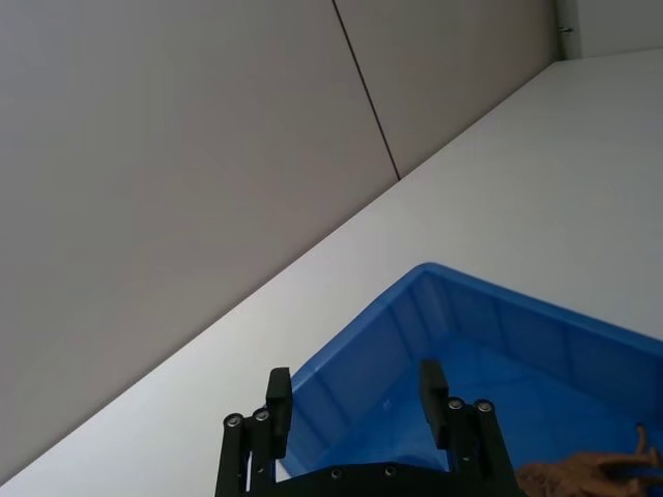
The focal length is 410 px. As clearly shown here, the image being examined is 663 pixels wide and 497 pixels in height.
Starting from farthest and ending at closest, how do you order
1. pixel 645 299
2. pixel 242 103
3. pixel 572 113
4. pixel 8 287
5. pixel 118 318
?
1. pixel 572 113
2. pixel 242 103
3. pixel 118 318
4. pixel 8 287
5. pixel 645 299

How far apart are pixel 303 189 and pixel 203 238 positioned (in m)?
0.14

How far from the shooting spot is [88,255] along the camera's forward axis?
39.4 cm

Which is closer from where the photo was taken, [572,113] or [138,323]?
[138,323]

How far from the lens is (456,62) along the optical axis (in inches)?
24.42

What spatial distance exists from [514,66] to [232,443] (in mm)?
749

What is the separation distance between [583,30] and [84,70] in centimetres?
72.8

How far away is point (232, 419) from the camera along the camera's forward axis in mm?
154

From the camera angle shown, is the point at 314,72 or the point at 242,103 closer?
the point at 242,103

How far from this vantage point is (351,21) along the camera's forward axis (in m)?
0.51

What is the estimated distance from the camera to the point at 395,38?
1.807 feet

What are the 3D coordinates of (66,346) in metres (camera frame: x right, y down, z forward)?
(-0.263, 0.103, 0.400)

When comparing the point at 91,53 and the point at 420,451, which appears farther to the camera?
the point at 91,53

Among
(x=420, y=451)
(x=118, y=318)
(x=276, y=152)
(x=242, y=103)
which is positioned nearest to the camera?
(x=420, y=451)

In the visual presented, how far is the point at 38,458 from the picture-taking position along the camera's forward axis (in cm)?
41.0

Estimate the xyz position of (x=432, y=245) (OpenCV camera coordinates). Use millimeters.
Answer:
(110, 4, 451)

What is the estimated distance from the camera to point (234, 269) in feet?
1.61

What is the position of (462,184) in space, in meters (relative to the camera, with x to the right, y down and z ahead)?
(0.169, -0.075, 0.532)

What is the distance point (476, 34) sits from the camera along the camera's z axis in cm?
62.8

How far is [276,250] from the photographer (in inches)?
20.40

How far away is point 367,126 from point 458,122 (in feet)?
0.61

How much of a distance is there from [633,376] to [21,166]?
1.560 feet

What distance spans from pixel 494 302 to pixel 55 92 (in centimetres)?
40.7
